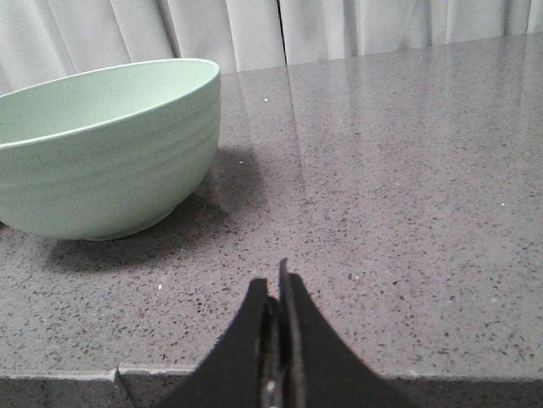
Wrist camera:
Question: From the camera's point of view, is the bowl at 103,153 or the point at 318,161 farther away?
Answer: the point at 318,161

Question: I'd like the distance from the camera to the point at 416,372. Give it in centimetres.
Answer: 17.5 centimetres

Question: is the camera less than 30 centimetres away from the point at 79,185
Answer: yes

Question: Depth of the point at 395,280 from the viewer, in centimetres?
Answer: 22.3 centimetres

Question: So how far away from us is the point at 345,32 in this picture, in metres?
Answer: 0.704 metres

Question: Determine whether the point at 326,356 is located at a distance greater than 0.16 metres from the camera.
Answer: no

